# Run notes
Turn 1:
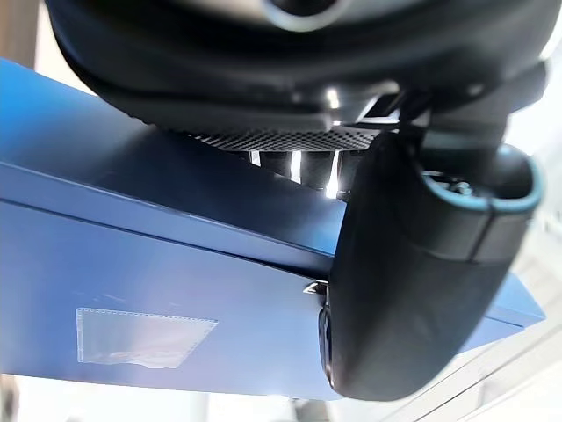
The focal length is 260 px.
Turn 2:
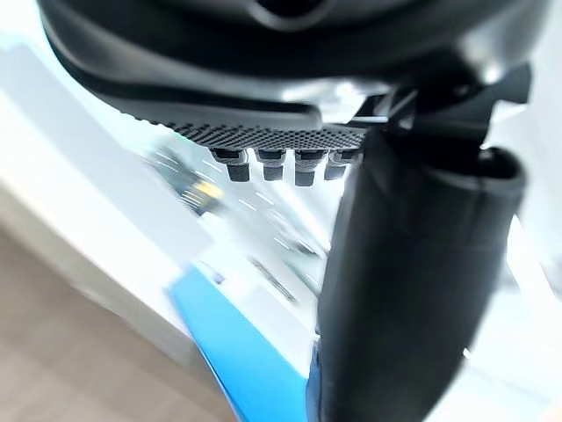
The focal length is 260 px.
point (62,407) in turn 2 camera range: 17.7 inches
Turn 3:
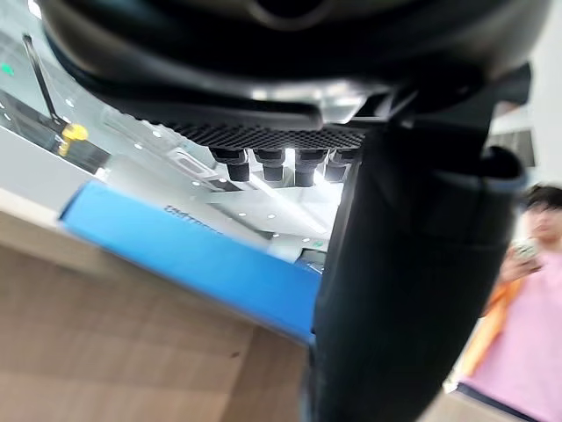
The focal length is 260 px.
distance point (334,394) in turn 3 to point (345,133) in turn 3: 2.7 inches
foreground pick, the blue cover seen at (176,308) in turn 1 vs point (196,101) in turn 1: Point (196,101) in turn 1
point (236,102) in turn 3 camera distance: 2.0 inches
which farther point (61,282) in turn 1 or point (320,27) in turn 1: Point (61,282) in turn 1
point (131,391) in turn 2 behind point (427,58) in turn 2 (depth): 18.4 inches
